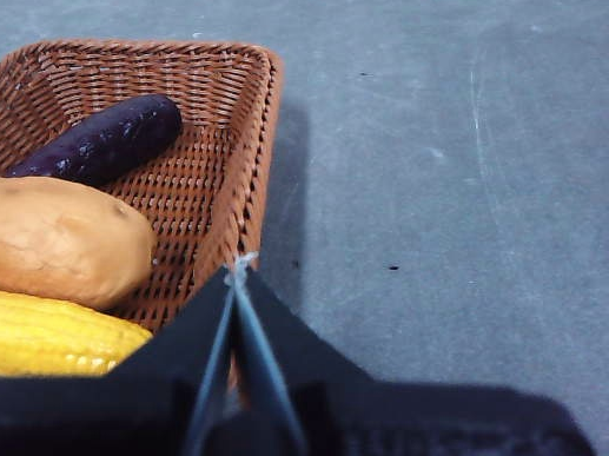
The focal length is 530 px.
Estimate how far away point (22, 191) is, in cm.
23.0
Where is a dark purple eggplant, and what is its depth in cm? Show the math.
Pixel: (126, 134)
Opposite edges: (81, 122), (112, 179)
Size in the image = sqrt((112 - 81)^2 + (179 - 122)^2) = 65 px
True size ≈ 3.9 cm
Distance from the camera = focal length * true size / size in the image = 530 * 3.9 / 65 = 31.8 cm
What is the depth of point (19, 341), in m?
0.19
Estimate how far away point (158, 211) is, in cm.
31.3
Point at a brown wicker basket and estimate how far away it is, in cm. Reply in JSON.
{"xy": [202, 193], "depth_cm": 32.7}
